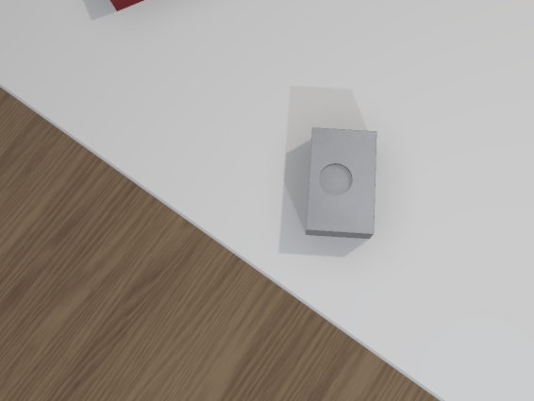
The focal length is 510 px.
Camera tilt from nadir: 13°
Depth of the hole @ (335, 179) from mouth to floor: 0.3 centimetres
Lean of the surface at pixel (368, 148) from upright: 90°
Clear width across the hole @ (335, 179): 2.5 centimetres
